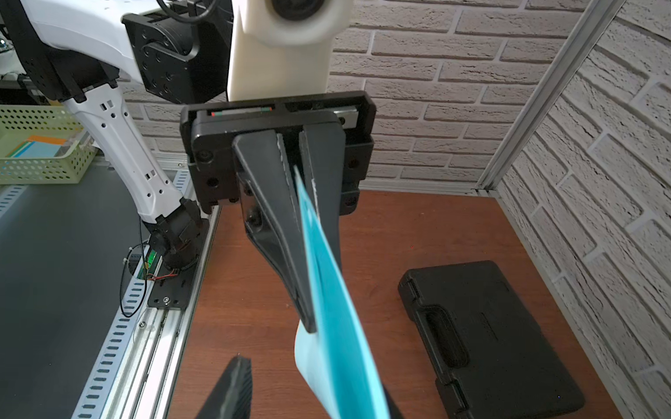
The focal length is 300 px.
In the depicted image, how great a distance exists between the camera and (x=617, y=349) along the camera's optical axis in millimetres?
573

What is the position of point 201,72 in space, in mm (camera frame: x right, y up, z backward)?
(-107, 101, -221)

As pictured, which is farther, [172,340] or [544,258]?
[544,258]

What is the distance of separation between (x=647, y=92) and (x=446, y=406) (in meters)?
0.579

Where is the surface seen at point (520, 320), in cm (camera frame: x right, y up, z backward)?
(30.1, -17.1, -53.1)

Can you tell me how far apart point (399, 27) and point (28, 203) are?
900 mm

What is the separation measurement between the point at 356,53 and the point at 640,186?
54.2 cm

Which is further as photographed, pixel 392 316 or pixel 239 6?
pixel 392 316

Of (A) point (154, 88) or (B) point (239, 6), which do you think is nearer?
(B) point (239, 6)

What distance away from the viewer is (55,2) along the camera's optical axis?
0.254 metres

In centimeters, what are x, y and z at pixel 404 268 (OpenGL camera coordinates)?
(14.1, -11.5, -64.9)

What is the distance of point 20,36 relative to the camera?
0.287m

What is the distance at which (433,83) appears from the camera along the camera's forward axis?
0.699 meters

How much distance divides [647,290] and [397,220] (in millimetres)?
412

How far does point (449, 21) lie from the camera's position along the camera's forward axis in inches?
24.19

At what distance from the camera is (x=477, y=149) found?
84.2 centimetres

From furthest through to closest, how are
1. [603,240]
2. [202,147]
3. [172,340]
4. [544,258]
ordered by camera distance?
[544,258] → [603,240] → [172,340] → [202,147]

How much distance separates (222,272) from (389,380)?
35.5cm

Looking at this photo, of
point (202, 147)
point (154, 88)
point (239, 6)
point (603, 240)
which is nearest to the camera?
point (239, 6)

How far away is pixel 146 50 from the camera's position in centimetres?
22.6

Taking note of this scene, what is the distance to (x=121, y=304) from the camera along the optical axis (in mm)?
497

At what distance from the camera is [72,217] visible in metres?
0.599

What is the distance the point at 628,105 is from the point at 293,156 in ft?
2.257
